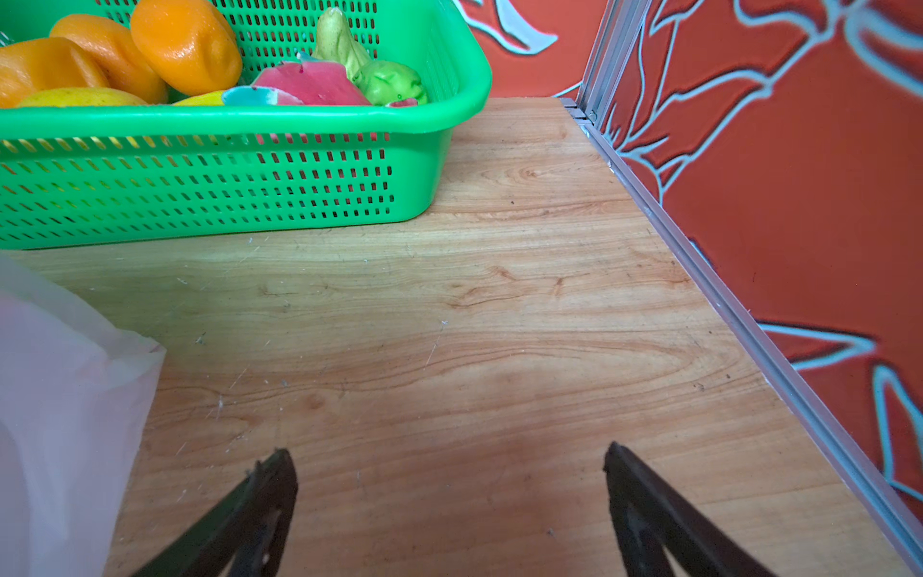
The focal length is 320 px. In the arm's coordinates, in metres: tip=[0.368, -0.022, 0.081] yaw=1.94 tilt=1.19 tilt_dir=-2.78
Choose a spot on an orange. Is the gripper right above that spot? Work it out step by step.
Orange: at (180, 31)
Going straight down, the gripper lands at: (442, 506)
Offset right in the picture ≈ -0.219 m
Offset up in the picture ≈ 0.295 m
Picture right, in the arm's axes = (cos(yaw), sin(yaw)) = (cos(1.94), sin(1.94)) = (-0.361, 0.933)
Picture up, in the arm's axes = (-sin(yaw), cos(yaw)) = (-0.933, -0.361)
Move = offset right × picture right + offset up × picture up = -0.219 × (-0.361, 0.933) + 0.295 × (-0.933, -0.361) = (-0.196, -0.311) m
Target = tip + move = (0.368, -0.022) + (-0.196, -0.311) = (0.172, -0.333) m
Length of the move = √((-0.196)² + (-0.311)²) = 0.368 m
Lined up (within 0.02 m)? 0.368 ≥ 0.02, so no
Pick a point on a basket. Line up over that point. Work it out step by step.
Basket: at (113, 173)
Going straight down, the gripper lands at: (442, 506)
Offset right in the picture ≈ -0.182 m
Offset up in the picture ≈ 0.134 m
Picture right, in the arm's axes = (cos(yaw), sin(yaw)) = (cos(1.94), sin(1.94)) = (-0.361, 0.933)
Picture up, in the arm's axes = (-sin(yaw), cos(yaw)) = (-0.933, -0.361)
Move = offset right × picture right + offset up × picture up = -0.182 × (-0.361, 0.933) + 0.134 × (-0.933, -0.361) = (-0.059, -0.218) m
Target = tip + move = (0.368, -0.022) + (-0.059, -0.218) = (0.309, -0.240) m
Length of the move = √((-0.059)² + (-0.218)²) = 0.226 m
Lined up before moving (within 0.02 m)? 0.226 ≥ 0.02, so no
